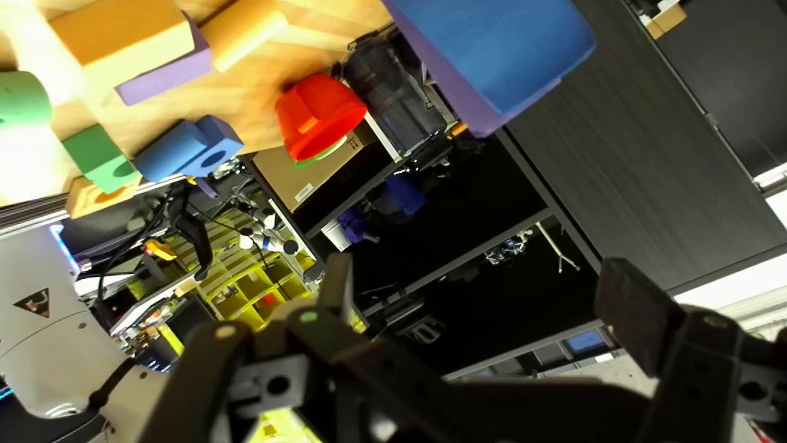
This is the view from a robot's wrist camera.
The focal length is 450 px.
<question>How long do you think the blue block @ x=181, y=143 is (millimetres)? No need to be exact. Number only.</question>
<answer>82</answer>
<question>camera to the blue block @ x=181, y=143 distance pls
(in millimetres) No need to be exact. Number only.</question>
<answer>521</answer>
